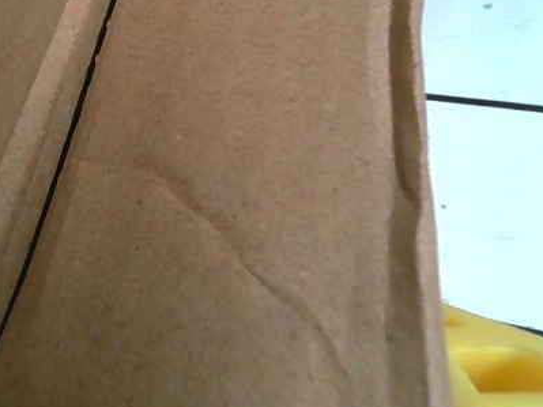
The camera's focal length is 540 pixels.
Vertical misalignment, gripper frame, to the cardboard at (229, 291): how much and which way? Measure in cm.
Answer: up 2.8 cm
